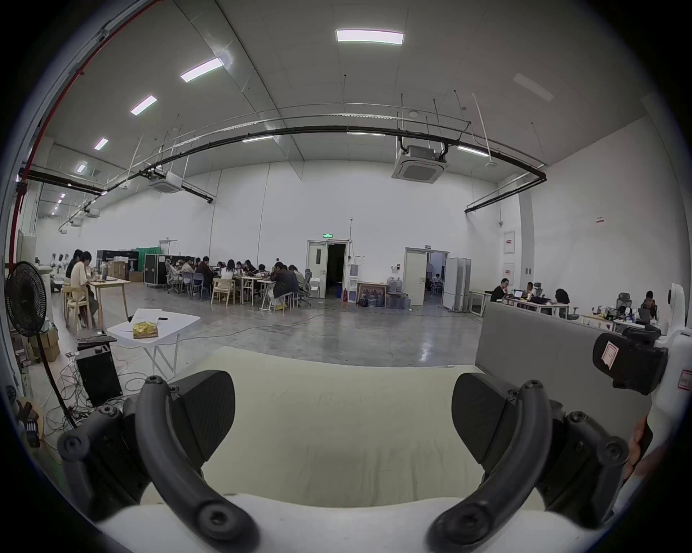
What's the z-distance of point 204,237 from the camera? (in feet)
24.1
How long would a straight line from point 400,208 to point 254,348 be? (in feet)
22.3
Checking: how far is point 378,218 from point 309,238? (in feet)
8.6
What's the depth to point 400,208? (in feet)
23.8
